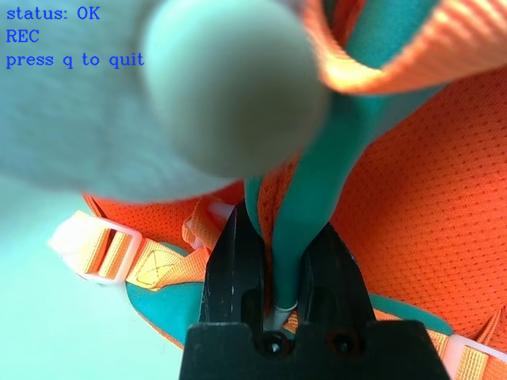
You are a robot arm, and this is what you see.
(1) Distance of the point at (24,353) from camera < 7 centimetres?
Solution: No
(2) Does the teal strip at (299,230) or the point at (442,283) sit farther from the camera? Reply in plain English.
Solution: The point at (442,283) sits farther back.
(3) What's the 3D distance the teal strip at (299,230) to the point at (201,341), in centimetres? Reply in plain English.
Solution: About 3.9 centimetres, straight-line.
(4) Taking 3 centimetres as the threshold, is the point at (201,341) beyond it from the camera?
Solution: Yes
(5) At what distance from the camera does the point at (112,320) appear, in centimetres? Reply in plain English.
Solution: The point at (112,320) sits about 19.5 centimetres away.
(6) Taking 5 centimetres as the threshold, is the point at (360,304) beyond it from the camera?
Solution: Yes
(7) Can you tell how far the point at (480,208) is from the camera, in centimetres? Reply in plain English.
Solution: Its depth is about 10.9 centimetres.
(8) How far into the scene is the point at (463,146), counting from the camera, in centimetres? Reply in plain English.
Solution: 10.4 centimetres.
